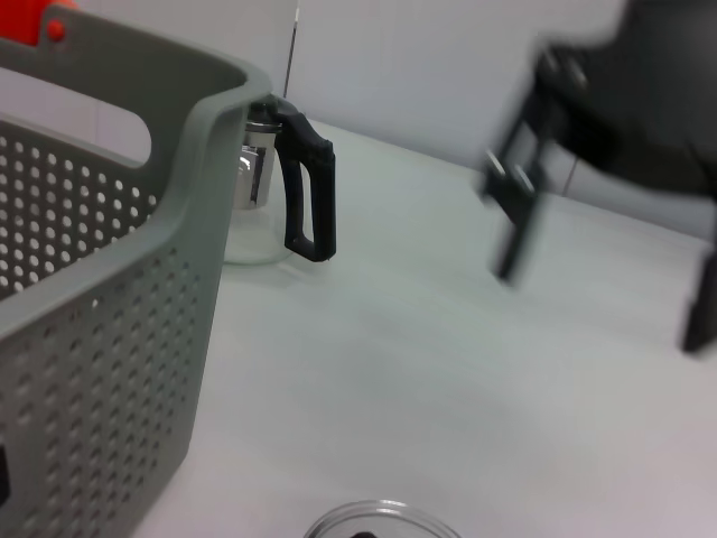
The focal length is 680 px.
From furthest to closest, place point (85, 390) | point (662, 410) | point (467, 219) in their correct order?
1. point (467, 219)
2. point (662, 410)
3. point (85, 390)

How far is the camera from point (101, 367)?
0.220m

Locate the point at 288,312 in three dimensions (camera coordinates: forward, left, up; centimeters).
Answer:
(48.0, 4.5, -2.8)

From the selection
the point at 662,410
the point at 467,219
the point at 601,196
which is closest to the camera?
the point at 662,410

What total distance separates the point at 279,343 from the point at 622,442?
225 millimetres

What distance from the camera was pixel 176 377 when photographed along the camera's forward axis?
0.281 m

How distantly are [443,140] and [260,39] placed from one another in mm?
255

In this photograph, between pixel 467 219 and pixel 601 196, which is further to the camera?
pixel 601 196

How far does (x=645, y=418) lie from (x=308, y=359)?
0.747ft

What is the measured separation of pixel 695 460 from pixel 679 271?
314 mm

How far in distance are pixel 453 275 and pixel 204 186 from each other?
375 millimetres

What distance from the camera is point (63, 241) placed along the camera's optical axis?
0.356 meters

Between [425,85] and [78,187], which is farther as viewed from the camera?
[425,85]

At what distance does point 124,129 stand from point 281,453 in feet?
1.258

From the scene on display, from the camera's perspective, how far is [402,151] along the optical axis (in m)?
0.855

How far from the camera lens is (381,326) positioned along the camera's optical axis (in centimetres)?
49.0

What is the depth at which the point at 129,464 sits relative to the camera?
10.39 inches

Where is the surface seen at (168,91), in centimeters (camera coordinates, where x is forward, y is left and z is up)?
(30.2, 8.0, 8.0)

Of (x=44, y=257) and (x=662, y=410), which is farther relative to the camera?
(x=662, y=410)

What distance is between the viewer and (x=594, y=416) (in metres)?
0.448

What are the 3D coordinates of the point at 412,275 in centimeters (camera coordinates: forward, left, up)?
(57.0, -5.1, -0.2)

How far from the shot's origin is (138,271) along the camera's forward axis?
22.1 cm

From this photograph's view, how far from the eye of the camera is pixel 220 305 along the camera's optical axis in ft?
1.542
